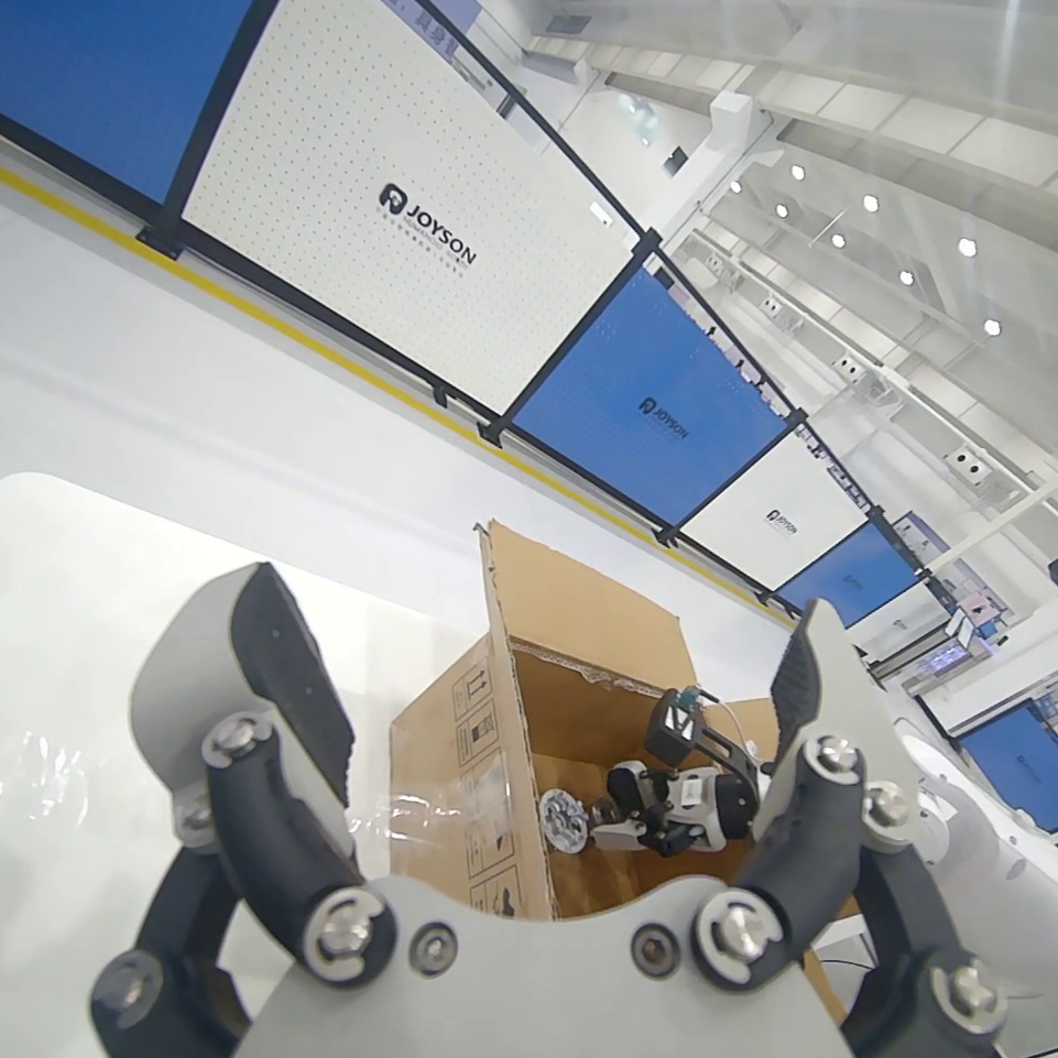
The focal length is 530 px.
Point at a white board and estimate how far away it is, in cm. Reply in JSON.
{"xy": [359, 168], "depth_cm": 178.5}
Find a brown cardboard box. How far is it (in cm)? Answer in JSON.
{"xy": [555, 698], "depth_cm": 51.4}
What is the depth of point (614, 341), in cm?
248.3
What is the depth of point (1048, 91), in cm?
346.8
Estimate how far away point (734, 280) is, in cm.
674.3
